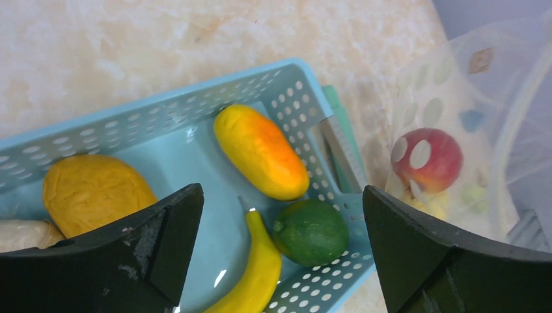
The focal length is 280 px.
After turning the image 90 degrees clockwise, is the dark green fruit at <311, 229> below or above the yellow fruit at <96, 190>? below
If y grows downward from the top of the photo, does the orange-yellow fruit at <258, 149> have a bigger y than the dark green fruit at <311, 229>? no
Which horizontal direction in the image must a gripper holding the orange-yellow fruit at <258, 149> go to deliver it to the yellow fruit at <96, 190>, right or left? left
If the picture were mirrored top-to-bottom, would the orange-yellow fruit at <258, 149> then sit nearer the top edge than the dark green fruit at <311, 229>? no
